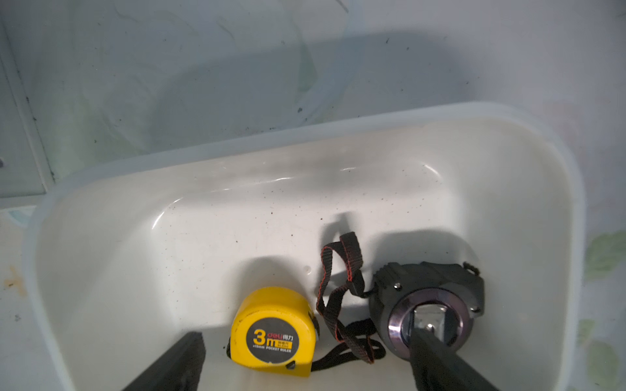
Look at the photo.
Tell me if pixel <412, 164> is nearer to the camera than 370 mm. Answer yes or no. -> Yes
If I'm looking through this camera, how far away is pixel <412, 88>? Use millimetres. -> 142 mm
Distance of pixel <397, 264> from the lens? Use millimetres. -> 154 mm
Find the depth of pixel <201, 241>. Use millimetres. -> 156 mm
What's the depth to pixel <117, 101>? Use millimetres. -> 142 mm
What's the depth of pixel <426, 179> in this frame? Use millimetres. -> 150 mm
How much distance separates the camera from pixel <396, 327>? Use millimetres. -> 135 mm
